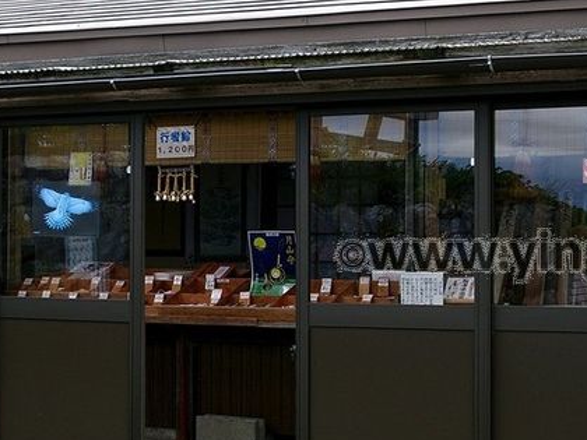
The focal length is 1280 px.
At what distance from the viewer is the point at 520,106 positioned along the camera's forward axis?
6.71 metres

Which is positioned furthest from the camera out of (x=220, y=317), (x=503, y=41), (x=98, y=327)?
(x=220, y=317)

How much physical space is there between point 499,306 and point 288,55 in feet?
5.64

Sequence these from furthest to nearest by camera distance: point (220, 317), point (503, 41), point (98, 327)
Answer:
1. point (220, 317)
2. point (98, 327)
3. point (503, 41)

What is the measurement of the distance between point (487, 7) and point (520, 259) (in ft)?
7.39

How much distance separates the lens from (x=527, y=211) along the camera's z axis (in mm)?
6730

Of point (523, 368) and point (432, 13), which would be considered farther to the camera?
point (432, 13)

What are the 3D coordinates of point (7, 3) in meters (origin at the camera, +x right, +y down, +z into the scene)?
(-2.49, -1.89, 11.12)

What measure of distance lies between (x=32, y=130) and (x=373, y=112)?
2119mm

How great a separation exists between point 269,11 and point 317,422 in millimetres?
3214

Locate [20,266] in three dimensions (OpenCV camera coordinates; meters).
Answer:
(-1.66, 0.28, 7.74)

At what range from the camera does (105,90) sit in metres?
7.11

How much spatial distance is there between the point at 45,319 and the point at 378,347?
2041mm

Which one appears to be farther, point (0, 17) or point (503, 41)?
point (0, 17)

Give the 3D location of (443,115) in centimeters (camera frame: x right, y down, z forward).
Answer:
(79, -56, 689)

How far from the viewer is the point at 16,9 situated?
10.7m

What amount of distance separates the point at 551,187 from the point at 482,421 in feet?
4.14

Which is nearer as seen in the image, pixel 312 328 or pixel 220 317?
pixel 312 328

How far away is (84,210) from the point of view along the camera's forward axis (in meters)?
7.62

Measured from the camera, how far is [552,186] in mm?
6681

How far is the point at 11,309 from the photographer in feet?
25.3

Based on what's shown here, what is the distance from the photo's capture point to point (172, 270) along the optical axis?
403 inches

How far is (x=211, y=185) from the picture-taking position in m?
10.4
